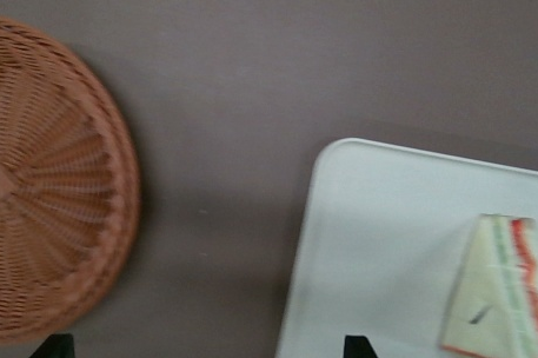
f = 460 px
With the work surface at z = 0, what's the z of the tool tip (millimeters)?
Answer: 285 mm
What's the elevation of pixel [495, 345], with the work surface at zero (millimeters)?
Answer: 34 mm
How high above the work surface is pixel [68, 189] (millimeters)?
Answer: 16 mm
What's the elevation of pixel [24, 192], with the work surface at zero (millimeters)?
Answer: 16 mm
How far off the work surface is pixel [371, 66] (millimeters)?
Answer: 0 mm
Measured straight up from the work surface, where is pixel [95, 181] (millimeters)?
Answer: 17 mm
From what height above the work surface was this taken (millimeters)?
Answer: 439 mm
